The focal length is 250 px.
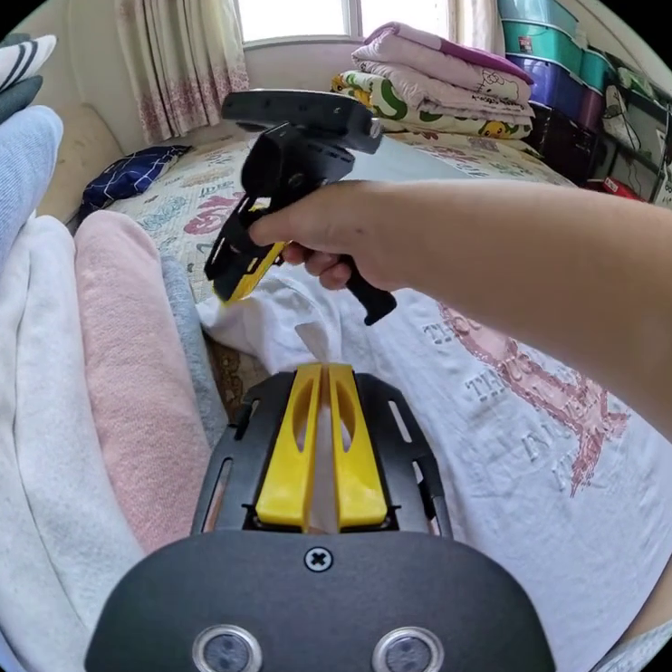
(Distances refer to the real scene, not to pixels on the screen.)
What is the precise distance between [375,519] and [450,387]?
0.187 m

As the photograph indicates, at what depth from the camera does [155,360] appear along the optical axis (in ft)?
0.380

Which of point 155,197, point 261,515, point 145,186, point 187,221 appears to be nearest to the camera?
point 261,515

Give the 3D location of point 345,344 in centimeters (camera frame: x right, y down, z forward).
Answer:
(1.0, 0.9, 26.7)

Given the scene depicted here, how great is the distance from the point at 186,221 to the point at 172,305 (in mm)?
378

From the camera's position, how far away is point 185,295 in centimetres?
22.8

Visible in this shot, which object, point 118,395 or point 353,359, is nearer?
point 118,395

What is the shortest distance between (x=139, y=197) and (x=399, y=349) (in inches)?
39.38

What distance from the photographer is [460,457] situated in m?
0.180

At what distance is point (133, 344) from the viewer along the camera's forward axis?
0.113m

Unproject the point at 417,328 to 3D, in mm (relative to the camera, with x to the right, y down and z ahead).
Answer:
(85, -9, 259)

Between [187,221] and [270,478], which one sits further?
[187,221]

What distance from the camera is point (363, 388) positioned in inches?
4.04

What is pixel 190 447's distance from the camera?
101mm

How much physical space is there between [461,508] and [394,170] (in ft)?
2.218

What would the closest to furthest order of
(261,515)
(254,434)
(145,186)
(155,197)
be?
(261,515)
(254,434)
(155,197)
(145,186)

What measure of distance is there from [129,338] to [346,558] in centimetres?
14.6

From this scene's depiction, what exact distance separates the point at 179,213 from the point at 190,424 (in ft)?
1.949

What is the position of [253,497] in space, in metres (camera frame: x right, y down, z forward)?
(-0.023, 0.044, 0.059)

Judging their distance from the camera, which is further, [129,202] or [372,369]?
[129,202]

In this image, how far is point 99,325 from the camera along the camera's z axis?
0.107m

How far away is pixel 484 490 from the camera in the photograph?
0.163 metres

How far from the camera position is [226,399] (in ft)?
0.805
